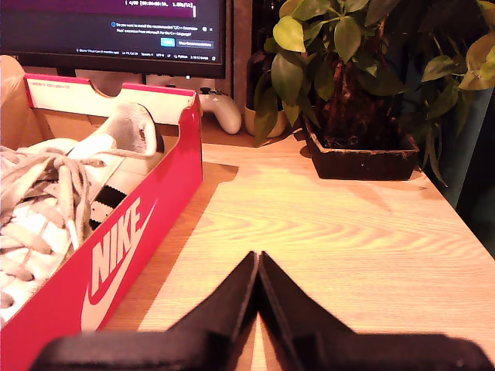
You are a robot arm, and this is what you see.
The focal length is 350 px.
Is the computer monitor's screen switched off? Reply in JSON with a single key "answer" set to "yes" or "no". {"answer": "no"}
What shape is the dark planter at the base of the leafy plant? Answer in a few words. Rectangular, like a shallow box
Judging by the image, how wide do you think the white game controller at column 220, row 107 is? approximately 0.037 metres
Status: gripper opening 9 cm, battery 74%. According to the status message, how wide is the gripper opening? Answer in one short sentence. The gripper opening is 9 cm.
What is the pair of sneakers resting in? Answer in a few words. An open Nike shoebox
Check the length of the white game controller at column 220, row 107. approximately 0.073 metres
